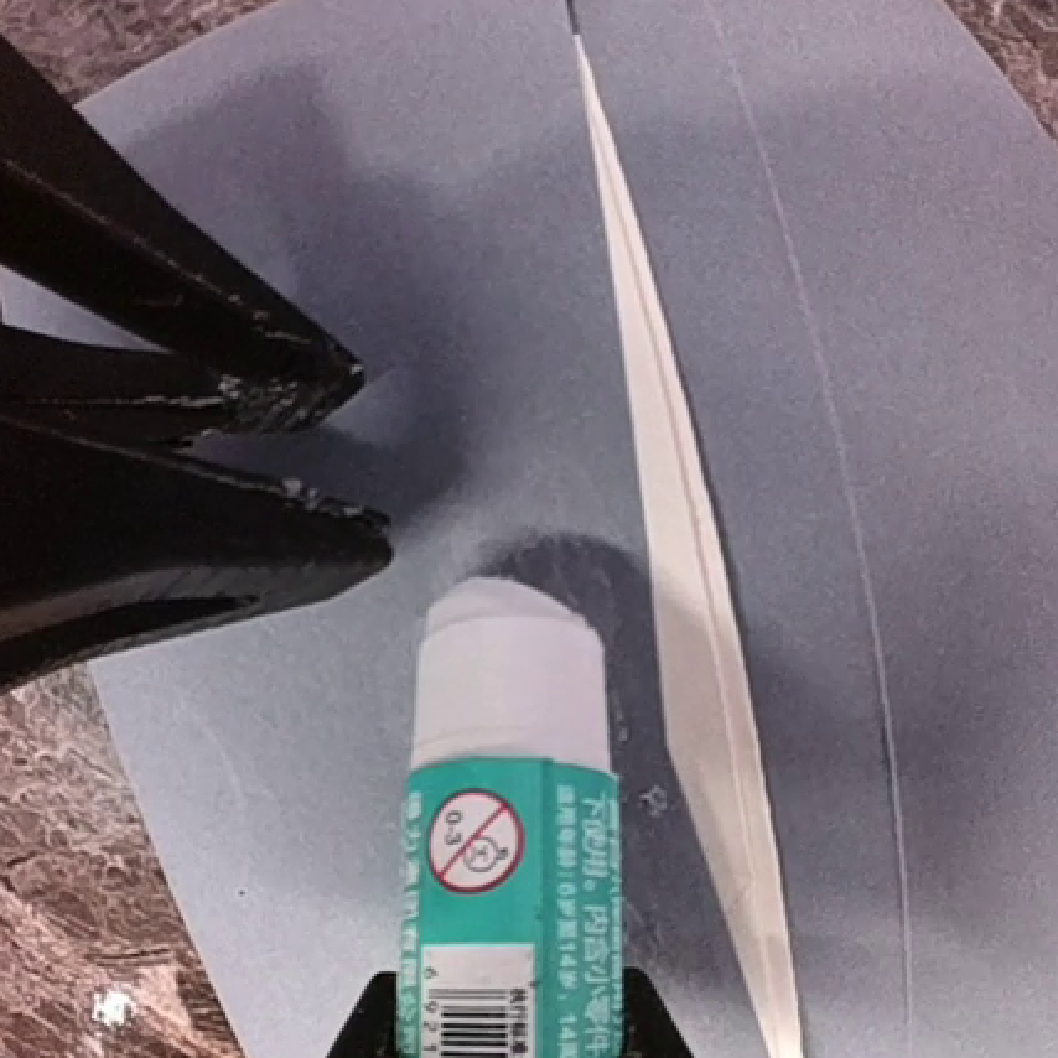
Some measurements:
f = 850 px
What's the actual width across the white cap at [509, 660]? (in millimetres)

20 millimetres.

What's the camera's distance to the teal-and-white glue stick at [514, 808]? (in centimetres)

8 centimetres.

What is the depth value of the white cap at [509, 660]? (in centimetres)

9 centimetres.

